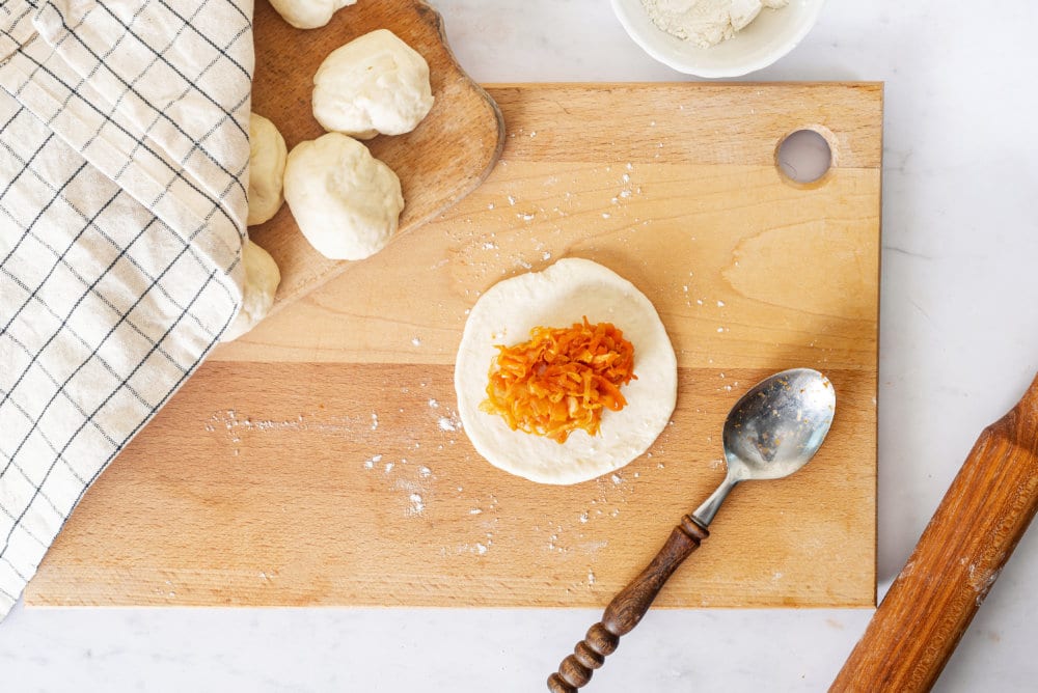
Quick check: width of the shredded carrot filling at (x=561, y=379)? Measure in metres.
0.057
For this image, determine the depth of the shredded carrot filling at (x=561, y=379). Measure in metres.
0.479
